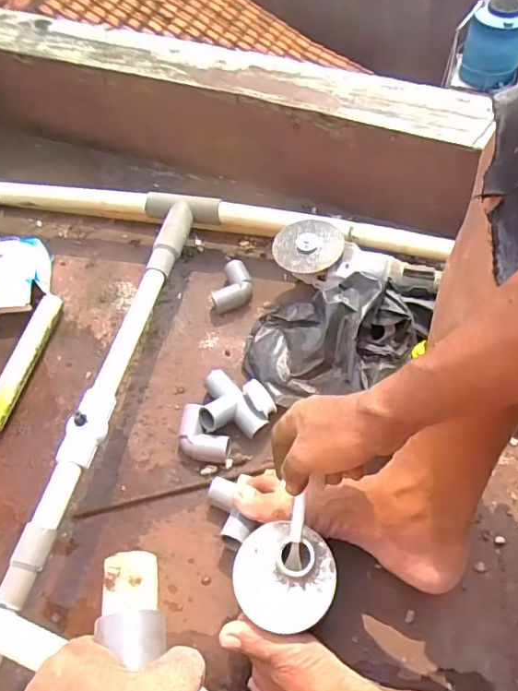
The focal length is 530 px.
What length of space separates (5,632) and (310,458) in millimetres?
277

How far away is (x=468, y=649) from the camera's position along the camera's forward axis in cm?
56.6

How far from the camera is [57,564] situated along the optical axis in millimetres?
636

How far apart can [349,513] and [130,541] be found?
0.886 ft

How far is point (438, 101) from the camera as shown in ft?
2.41

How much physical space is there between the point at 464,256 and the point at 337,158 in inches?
16.11

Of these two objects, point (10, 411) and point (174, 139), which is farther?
point (174, 139)

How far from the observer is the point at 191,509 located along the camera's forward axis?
65.4 centimetres

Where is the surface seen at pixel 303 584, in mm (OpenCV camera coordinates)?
(44, 233, 526)

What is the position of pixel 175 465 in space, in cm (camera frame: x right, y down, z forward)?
(-10.6, 15.2, 68.3)

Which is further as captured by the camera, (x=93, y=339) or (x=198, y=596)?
(x=93, y=339)

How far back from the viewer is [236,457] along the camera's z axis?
686mm

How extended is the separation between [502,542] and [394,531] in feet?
0.54

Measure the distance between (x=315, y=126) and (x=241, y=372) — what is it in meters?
0.37

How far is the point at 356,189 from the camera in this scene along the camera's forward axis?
0.84 meters

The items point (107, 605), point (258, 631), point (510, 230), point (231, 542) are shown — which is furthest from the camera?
point (231, 542)

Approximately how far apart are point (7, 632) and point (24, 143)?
34.96 inches

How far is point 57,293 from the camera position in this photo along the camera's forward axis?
2.755 feet

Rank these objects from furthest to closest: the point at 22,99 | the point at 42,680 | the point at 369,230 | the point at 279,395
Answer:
the point at 22,99, the point at 369,230, the point at 279,395, the point at 42,680

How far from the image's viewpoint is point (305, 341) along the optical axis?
685mm

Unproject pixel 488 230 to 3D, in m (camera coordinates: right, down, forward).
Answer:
(0.185, -0.093, 0.423)

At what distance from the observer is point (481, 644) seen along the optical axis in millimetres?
567

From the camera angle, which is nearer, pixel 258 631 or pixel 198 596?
pixel 258 631
